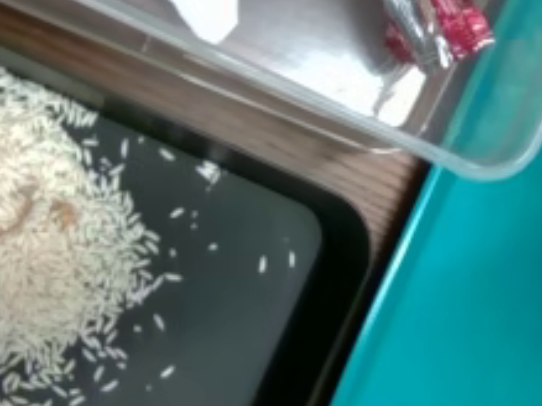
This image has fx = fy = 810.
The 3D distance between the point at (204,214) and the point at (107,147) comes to 1.7 inches.
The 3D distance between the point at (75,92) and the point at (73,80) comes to 0.2 inches.
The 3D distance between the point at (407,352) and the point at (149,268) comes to 4.6 inches.
